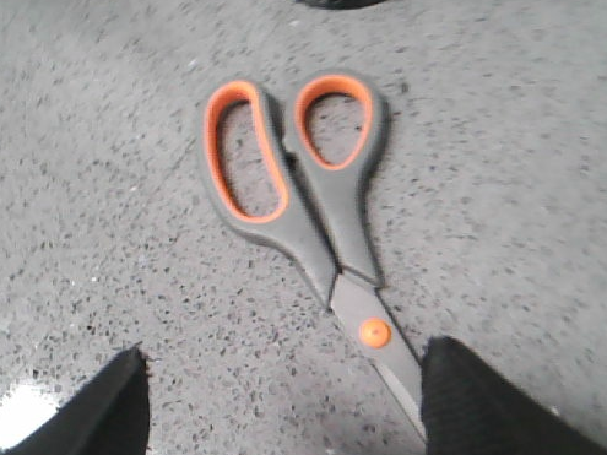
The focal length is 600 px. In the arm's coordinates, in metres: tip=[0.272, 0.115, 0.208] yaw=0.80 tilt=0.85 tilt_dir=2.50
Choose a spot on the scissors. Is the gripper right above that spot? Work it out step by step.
Scissors: pixel (314, 226)
Going straight down, the gripper lands at: (335, 450)
Offset right in the image ~ -0.002 m
Offset up in the image ~ 0.076 m
Image right, in the arm's axes = (cos(yaw), sin(yaw)) = (cos(0.80), sin(0.80)) = (0.697, 0.717)
Image up, in the arm's axes = (-sin(yaw), cos(yaw)) = (-0.717, 0.697)
Move = offset right * image right + offset up * image up = -0.002 * (0.697, 0.717) + 0.076 * (-0.717, 0.697) = (-0.056, 0.052) m
Goal = tip + move = (0.272, 0.115) + (-0.056, 0.052) = (0.216, 0.167) m
Distance to move = sqrt((-0.056)**2 + 0.052**2) = 0.076 m
Lined up (within 0.02 m)? 0.076 >= 0.02, so no
